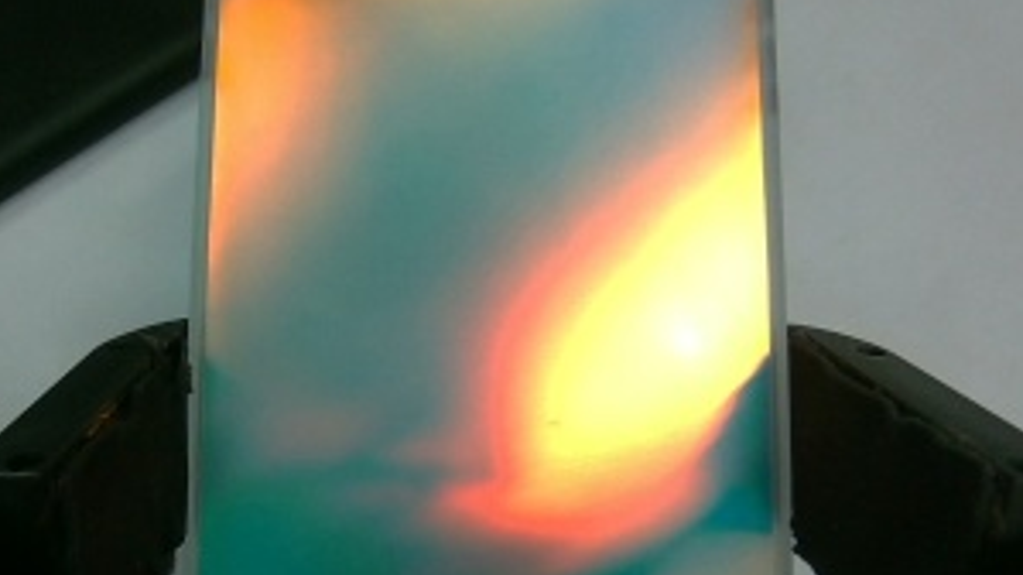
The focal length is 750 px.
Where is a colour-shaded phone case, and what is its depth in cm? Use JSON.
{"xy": [490, 566], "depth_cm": 8.1}
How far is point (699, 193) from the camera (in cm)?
8.3
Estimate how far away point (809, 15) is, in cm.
16.3
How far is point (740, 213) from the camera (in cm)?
8.4
